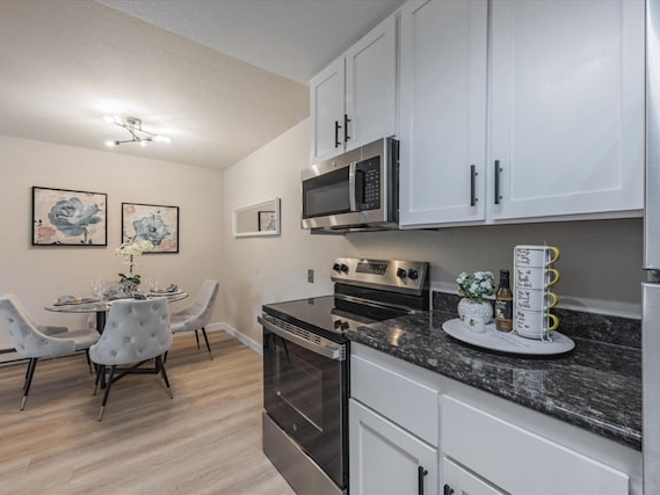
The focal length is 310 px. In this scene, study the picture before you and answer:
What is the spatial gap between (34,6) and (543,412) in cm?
257

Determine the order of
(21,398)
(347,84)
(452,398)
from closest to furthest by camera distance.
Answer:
(452,398)
(347,84)
(21,398)

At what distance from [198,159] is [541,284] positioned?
4.16 m

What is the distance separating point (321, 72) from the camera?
1.83 meters

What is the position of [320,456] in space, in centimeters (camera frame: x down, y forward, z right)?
(95, 140, -4)

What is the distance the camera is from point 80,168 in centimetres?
363

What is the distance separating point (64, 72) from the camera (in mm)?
2029

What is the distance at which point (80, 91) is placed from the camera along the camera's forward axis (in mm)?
2270

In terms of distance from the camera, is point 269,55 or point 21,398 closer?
point 269,55

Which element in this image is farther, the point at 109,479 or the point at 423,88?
the point at 109,479

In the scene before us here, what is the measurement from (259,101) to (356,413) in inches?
91.9

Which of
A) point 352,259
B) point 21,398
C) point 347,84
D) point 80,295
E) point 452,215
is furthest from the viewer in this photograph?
point 80,295

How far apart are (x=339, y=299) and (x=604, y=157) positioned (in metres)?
1.53

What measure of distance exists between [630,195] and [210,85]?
7.97ft

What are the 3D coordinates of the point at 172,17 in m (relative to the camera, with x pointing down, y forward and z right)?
(-1.04, 1.39, -0.72)

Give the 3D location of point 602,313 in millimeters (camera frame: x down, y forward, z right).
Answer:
(237, 1093, 976)

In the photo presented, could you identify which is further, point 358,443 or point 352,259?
point 352,259

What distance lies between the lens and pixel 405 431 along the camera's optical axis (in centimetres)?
103

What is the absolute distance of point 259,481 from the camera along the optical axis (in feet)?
5.47

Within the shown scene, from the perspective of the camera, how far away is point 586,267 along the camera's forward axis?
1.13m

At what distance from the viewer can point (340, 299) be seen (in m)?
2.06

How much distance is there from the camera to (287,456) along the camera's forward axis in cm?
164

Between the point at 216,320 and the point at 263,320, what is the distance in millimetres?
3160
